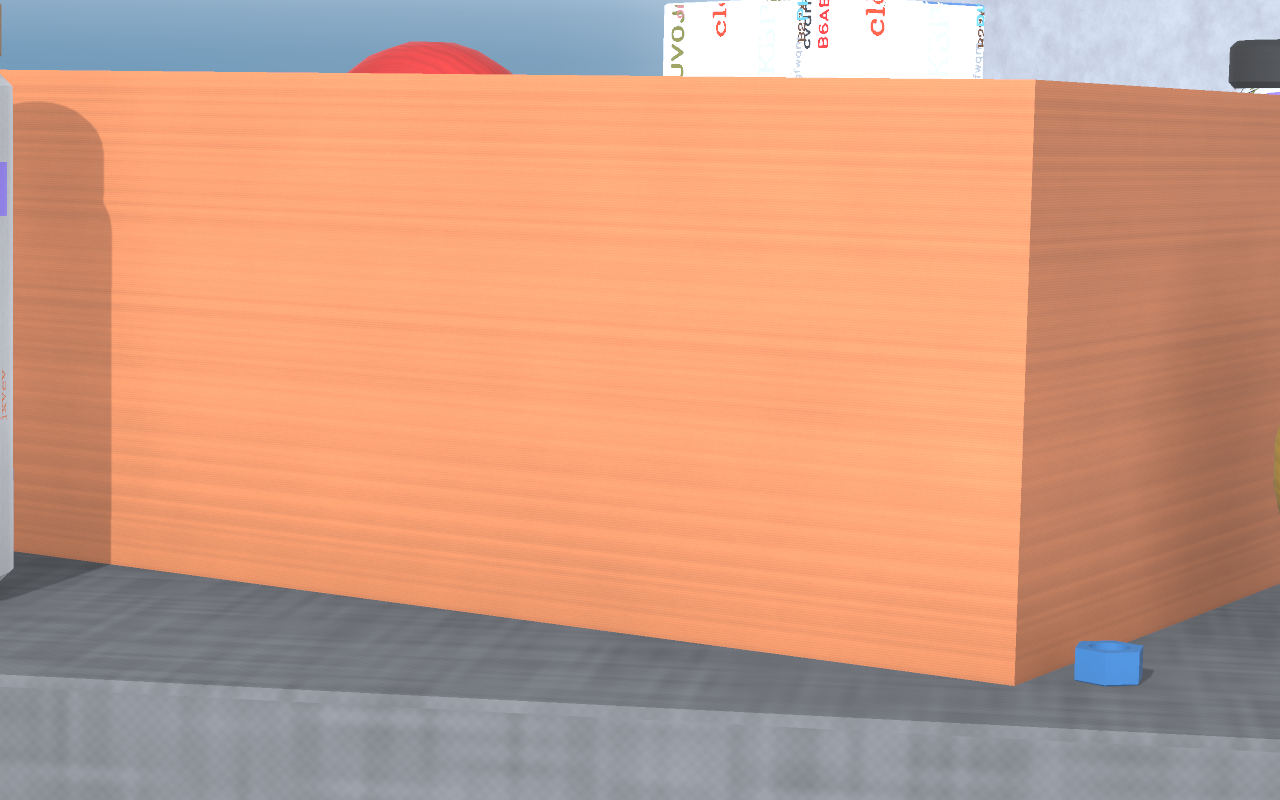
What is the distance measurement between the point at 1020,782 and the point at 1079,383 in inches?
3.74

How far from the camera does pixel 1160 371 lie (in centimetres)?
60.7

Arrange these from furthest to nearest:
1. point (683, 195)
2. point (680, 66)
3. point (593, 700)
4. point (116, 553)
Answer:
1. point (680, 66)
2. point (116, 553)
3. point (683, 195)
4. point (593, 700)

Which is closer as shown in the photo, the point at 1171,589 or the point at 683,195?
the point at 683,195

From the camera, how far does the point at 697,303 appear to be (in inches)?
22.98

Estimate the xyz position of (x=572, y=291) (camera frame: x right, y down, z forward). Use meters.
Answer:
(-0.015, -0.024, 0.600)

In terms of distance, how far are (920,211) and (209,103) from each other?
7.36 inches

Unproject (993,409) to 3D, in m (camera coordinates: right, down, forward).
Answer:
(0.070, 0.002, 0.549)

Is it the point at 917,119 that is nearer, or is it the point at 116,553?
the point at 917,119

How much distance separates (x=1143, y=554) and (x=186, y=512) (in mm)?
226

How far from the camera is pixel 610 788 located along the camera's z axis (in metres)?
0.524

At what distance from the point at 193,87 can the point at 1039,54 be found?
5.184 m

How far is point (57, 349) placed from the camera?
682 mm

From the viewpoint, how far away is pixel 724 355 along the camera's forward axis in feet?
1.906

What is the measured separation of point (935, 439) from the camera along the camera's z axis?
55.7 cm

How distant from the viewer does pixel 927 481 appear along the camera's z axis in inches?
21.97

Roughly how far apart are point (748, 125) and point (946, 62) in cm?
36.9

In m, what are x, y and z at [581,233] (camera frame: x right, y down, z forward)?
(-0.013, -0.036, 0.598)

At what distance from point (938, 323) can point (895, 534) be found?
0.145 feet

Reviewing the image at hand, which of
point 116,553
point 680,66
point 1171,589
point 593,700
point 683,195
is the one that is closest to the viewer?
point 593,700

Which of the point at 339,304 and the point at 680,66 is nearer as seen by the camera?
the point at 339,304

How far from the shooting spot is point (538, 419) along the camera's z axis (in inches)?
23.91

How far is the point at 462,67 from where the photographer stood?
800 millimetres
